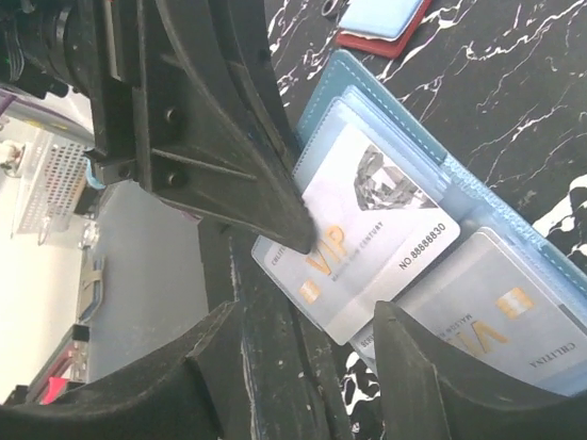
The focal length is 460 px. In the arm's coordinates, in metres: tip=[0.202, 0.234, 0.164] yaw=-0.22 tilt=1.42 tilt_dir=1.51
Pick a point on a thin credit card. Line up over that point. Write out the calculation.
Thin credit card: at (483, 303)
Spot straight below the gripper: (515, 376)
Gap right in the image ≈ 0.036 m (measured parallel to the ground, though from here the point appears left of the landing spot)
Gap up in the image ≈ 0.005 m
Image right, in the arm's axes = (cos(yaw), sin(yaw)) = (cos(-0.22), sin(-0.22)) = (0.976, -0.218)
Image up, in the arm's axes = (-sin(yaw), cos(yaw)) = (0.218, 0.976)
Move = gap right * image right + gap up * image up = 0.036 * (0.976, -0.218) + 0.005 * (0.218, 0.976) = (0.036, -0.003) m
Goal = tip + move = (0.202, 0.234) + (0.036, -0.003) = (0.238, 0.231) m
Distance to move = sqrt(0.036^2 + (-0.003)^2) = 0.036 m
Lined up before moving (within 0.02 m)? 0.036 >= 0.02, so no
